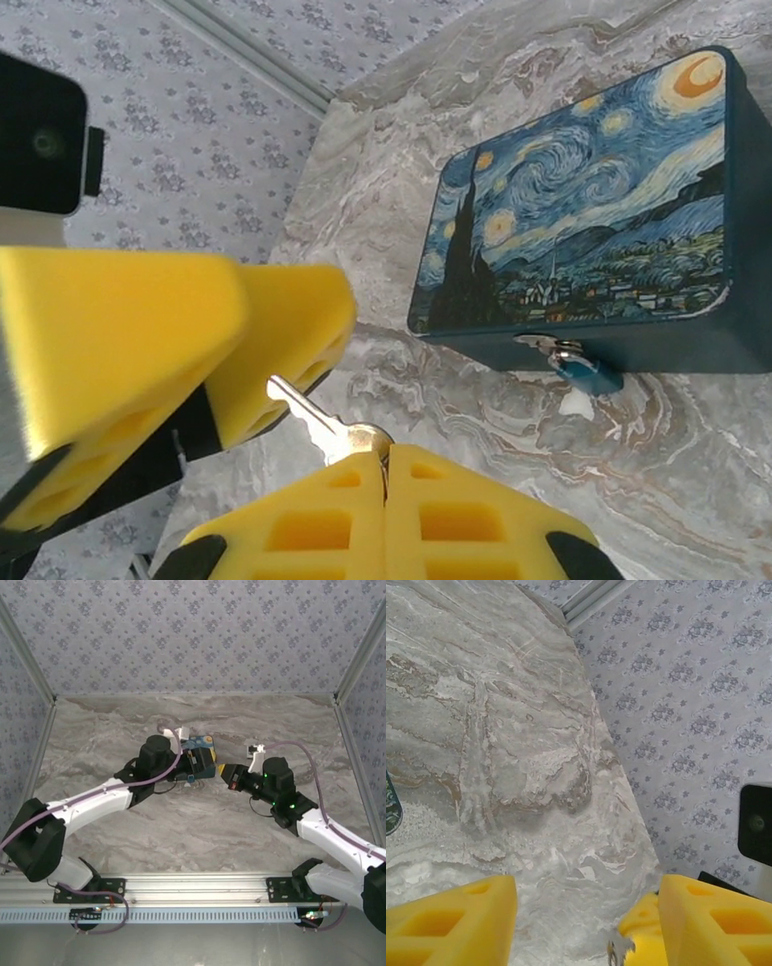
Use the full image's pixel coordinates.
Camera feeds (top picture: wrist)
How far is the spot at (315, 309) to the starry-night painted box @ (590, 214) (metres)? 0.158m.
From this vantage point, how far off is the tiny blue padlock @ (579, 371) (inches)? 10.5in.
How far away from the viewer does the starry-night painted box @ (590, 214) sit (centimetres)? 24.0cm.
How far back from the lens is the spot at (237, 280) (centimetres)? 9.1cm.
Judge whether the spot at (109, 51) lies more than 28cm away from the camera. Yes.
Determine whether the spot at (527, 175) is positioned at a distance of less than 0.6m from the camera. Yes.
